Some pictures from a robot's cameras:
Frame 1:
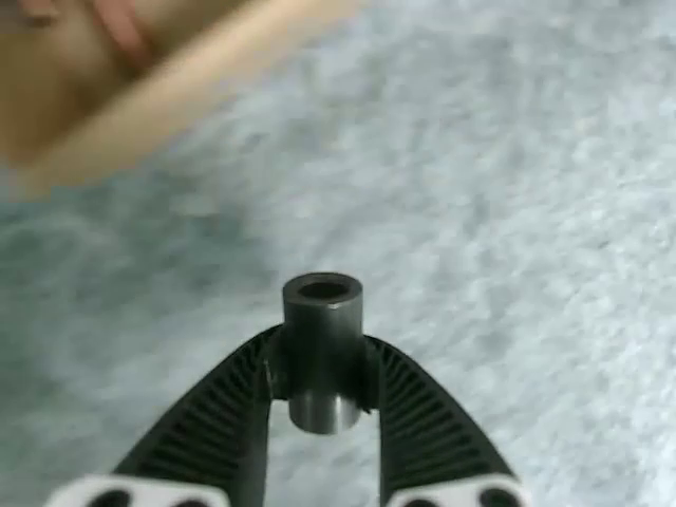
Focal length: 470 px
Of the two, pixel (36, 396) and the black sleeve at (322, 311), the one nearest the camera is the black sleeve at (322, 311).
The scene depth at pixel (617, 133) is 15.0cm.
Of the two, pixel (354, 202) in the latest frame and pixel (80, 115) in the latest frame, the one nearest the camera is pixel (80, 115) in the latest frame.
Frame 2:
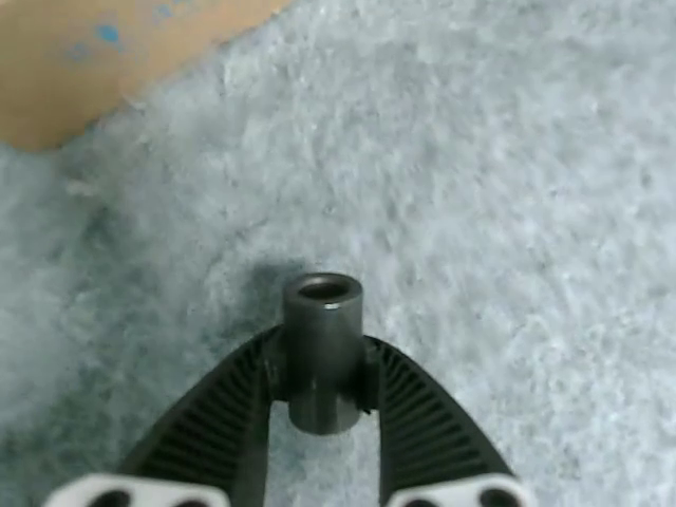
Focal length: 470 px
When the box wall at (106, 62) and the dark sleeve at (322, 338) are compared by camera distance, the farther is the box wall.
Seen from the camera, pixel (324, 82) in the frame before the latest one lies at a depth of 15.1cm.
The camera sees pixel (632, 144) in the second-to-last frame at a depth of 15.1cm.
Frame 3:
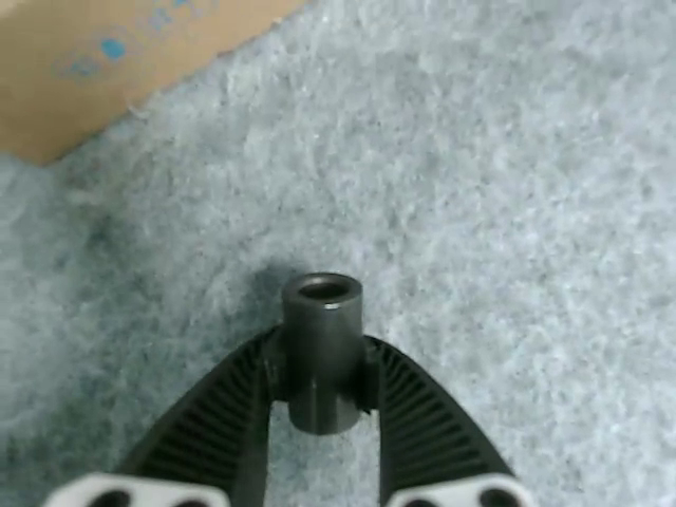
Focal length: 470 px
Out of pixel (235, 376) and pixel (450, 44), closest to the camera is pixel (235, 376).
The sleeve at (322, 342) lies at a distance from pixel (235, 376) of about 2.1cm.
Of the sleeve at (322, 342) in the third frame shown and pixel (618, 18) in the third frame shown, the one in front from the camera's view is the sleeve at (322, 342) in the third frame shown.
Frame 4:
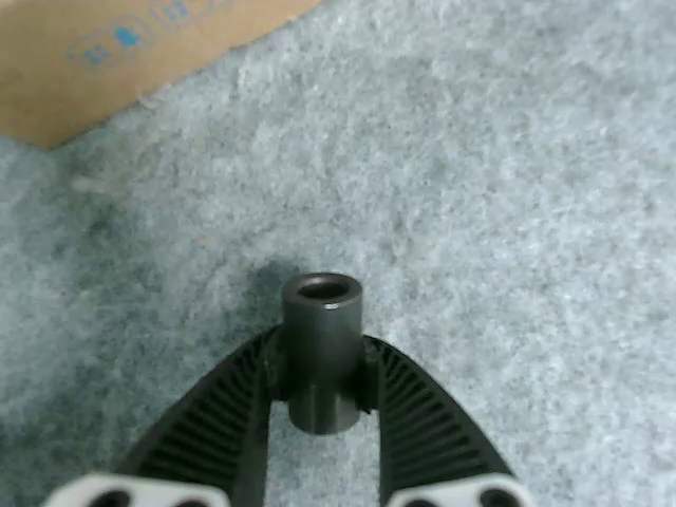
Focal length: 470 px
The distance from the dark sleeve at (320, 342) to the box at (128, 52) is 9.2cm.
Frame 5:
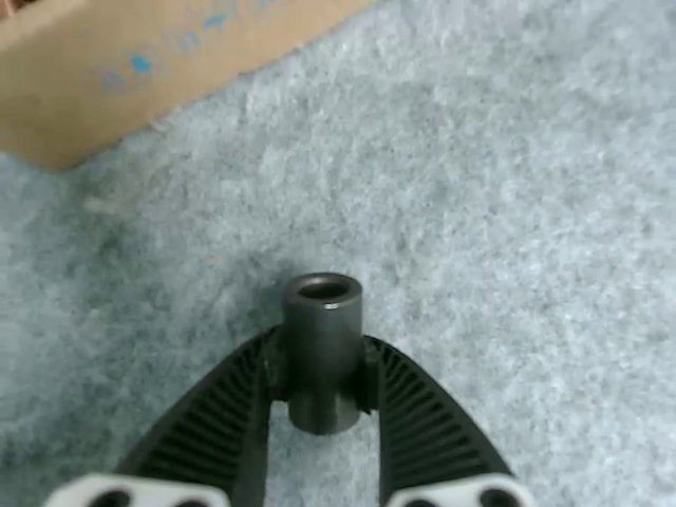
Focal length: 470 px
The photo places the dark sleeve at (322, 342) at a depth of 10.9cm.
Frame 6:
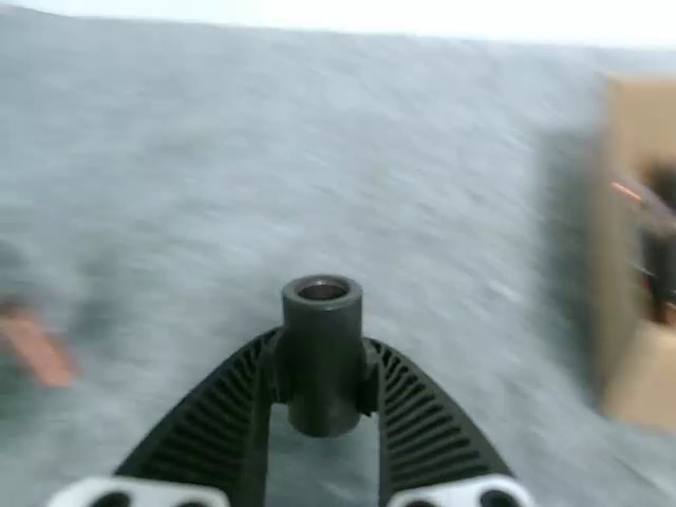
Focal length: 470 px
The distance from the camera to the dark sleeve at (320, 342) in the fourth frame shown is 10.7cm.
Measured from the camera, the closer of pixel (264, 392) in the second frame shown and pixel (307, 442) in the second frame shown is pixel (264, 392) in the second frame shown.
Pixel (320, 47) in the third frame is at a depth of 14.6cm.
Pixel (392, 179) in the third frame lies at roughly 13.9cm from the camera.
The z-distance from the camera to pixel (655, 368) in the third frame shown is 12.6cm.
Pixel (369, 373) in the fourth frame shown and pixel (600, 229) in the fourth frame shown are 7.6cm apart.
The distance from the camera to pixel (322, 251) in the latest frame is 25.3cm.
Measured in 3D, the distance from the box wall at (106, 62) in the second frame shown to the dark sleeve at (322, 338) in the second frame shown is 9.5cm.
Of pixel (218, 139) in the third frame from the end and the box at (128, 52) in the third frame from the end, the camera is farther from pixel (218, 139) in the third frame from the end.
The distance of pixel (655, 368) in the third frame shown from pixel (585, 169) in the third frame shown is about 5.6cm.
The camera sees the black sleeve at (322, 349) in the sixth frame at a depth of 11.1cm.
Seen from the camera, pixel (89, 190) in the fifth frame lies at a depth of 15.5cm.
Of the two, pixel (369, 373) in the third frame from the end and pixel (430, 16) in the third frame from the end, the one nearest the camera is pixel (369, 373) in the third frame from the end.
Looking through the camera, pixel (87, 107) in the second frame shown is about 14.1cm away.
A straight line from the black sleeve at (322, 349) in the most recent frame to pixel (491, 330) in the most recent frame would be 11.9cm long.
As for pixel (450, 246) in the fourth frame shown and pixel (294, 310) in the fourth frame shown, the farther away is pixel (450, 246) in the fourth frame shown.
